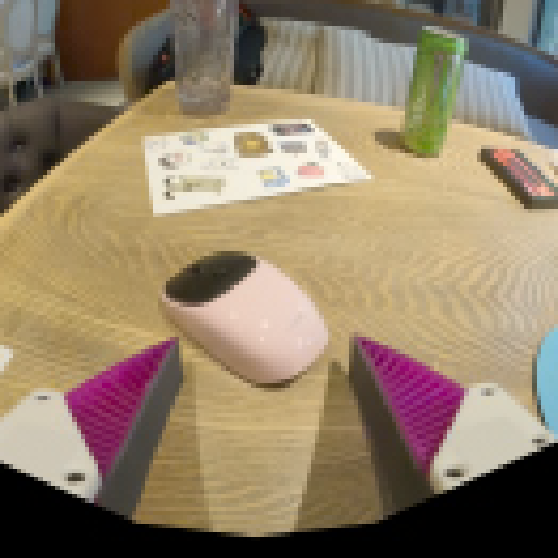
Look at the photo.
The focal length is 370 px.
In this photo, of the spot at pixel (509, 411) and the spot at pixel (406, 121), the more distant one is the spot at pixel (406, 121).
In this photo, of the spot at pixel (215, 487) and the spot at pixel (95, 53), the more distant one is the spot at pixel (95, 53).
In this photo, of the spot at pixel (547, 330) and the spot at pixel (219, 87), the more distant one is the spot at pixel (219, 87).
The spot at pixel (466, 330) has a depth from the camera of 9 inches.
Measured point to point, the spot at pixel (509, 411) and the spot at pixel (406, 121) are 16 inches apart.
The spot at pixel (547, 330) lies at a distance from the spot at pixel (215, 487) of about 10 inches.
